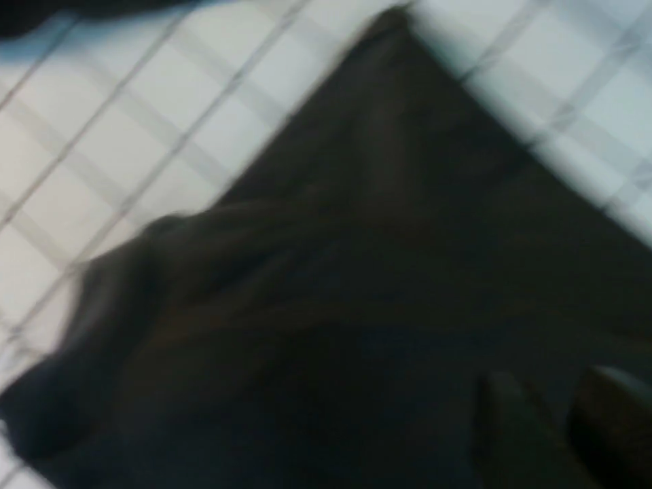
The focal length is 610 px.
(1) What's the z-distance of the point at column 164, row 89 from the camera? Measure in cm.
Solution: 30.6
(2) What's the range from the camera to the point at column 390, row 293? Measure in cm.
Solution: 27.2
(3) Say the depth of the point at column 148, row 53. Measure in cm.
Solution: 31.1
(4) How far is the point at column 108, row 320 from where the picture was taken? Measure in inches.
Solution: 11.4
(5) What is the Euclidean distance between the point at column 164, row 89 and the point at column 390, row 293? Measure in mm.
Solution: 150
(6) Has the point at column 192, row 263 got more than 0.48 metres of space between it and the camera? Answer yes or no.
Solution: no
